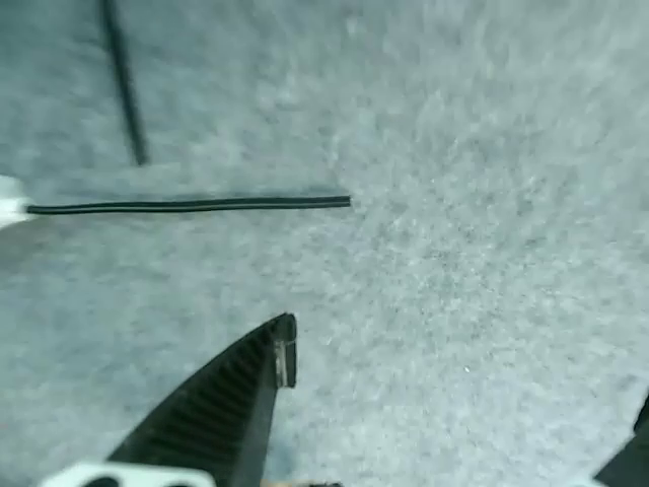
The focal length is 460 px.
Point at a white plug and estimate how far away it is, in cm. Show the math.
Pixel: (14, 202)
Edges: (16, 180), (16, 222)
Apparent span = 222 - 180 = 42 px
Actual span ≈ 1.8 cm
Distance = focal length · actual span / apparent span = 460 · 1.8 / 42 = 19.7 cm
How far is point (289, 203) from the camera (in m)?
0.194
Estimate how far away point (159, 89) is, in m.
0.177
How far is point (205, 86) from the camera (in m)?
0.177
